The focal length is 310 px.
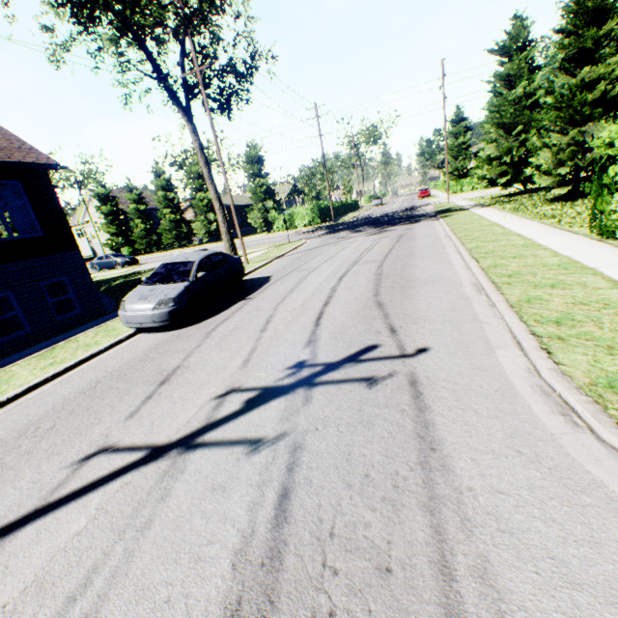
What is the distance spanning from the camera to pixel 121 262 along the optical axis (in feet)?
98.5

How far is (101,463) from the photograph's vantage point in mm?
3701

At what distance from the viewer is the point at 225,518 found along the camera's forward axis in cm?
270

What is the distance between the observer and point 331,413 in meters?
3.79

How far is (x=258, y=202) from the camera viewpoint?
38.1 meters

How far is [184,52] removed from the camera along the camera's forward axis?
19.0 m

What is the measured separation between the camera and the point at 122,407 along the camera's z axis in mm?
4883

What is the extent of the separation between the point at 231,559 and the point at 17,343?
44.4 feet

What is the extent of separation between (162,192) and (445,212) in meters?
36.0

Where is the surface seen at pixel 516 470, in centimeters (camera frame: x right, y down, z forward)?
(175, 137, 261)

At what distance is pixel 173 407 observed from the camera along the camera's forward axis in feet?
15.1

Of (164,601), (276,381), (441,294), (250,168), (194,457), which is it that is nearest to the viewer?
(164,601)

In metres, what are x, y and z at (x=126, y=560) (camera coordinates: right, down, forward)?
(-1.48, 2.04, 2.51)

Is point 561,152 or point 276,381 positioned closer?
point 276,381

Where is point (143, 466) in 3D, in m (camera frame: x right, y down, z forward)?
(-1.88, 1.80, 3.51)

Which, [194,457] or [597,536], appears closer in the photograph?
[597,536]

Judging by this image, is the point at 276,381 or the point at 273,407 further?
the point at 276,381

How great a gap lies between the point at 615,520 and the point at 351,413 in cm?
226

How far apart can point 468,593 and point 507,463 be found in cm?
116

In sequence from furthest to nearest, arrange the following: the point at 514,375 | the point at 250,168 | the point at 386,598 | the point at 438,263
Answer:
the point at 250,168
the point at 438,263
the point at 514,375
the point at 386,598

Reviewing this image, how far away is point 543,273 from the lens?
6.75m

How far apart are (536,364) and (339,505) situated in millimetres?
3035

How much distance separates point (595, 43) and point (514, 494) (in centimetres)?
2142
